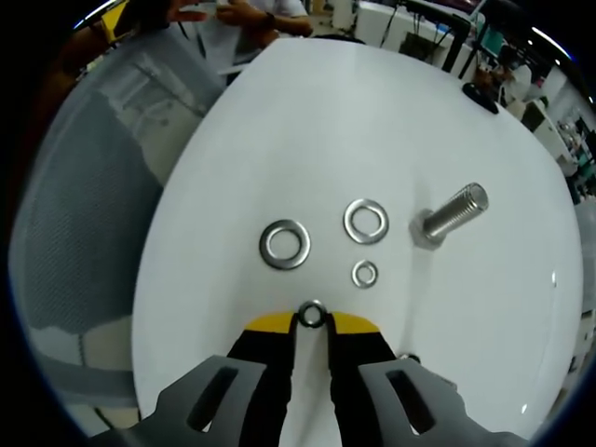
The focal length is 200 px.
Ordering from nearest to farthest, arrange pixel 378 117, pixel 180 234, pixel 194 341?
1. pixel 194 341
2. pixel 180 234
3. pixel 378 117

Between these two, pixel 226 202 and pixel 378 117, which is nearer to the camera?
pixel 226 202

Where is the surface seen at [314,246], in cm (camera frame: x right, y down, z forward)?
(0.6, 1.4, 13.7)

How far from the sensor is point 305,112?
0.602 feet

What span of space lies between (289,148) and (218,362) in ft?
0.54

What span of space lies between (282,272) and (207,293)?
0.06 metres

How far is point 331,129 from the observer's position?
0.17m

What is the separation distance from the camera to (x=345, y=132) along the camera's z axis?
0.17 meters

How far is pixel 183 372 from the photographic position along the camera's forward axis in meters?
0.10

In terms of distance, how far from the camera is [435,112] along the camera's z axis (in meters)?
0.19

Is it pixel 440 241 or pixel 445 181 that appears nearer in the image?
pixel 440 241

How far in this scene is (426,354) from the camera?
106 millimetres

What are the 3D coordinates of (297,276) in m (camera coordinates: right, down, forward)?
(-0.005, 0.033, 0.130)

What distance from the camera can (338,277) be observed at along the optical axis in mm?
129

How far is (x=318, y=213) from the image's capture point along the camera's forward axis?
0.14 meters

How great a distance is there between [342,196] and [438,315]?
0.12m

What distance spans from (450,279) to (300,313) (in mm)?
122

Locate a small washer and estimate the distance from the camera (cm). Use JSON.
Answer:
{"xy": [312, 316], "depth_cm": 12.1}
